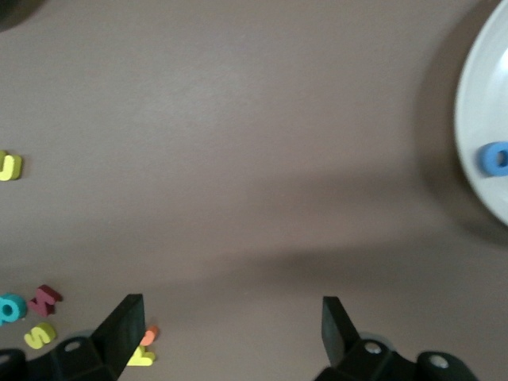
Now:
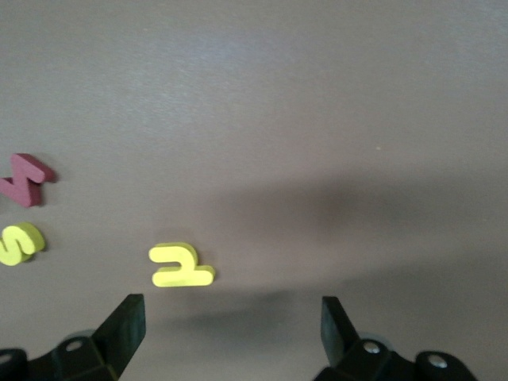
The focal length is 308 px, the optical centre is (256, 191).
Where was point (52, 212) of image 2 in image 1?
[60, 317]
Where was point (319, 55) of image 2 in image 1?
[209, 240]
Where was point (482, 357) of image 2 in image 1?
out of view
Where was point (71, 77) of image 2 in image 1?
[69, 244]
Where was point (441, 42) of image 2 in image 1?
[279, 237]
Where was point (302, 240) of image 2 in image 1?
[205, 341]
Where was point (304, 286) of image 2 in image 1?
[208, 367]
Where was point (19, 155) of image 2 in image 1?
[40, 288]
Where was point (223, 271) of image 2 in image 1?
[160, 356]
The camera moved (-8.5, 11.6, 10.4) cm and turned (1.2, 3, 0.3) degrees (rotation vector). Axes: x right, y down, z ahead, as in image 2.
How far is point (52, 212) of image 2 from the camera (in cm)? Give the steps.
Match in image 1: (60, 317)
Lens distortion: small
Corrected for the turn = (60, 317) rotated by (-1.2, -3, -0.3) degrees = (35, 330)
Shift in y = 330 − 212 = 118 px
Pixels from centre = 330 − 191 = 139 px
Depth = (focal length × move down − pixels from centre × move ahead) / shift = (308 × 11.6 − 139 × 10.4) / 118 = (3572.8 − 1445.6) / 118 = 2127.2 / 118 = 18.0 cm
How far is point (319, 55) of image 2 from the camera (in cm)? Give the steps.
Match in image 1: (209, 240)
Lens distortion: small
Corrected for the turn = (209, 240) rotated by (-1.2, -3, -0.3) degrees = (192, 247)
Shift in y = 247 − 55 = 192 px
Pixels from centre = 247 − 191 = 56 px
Depth = (focal length × move down − pixels from centre × move ahead) / shift = (308 × 11.6 − 56 × 10.4) / 192 = (3572.8 − 582.4) / 192 = 2990.4 / 192 = 15.6 cm
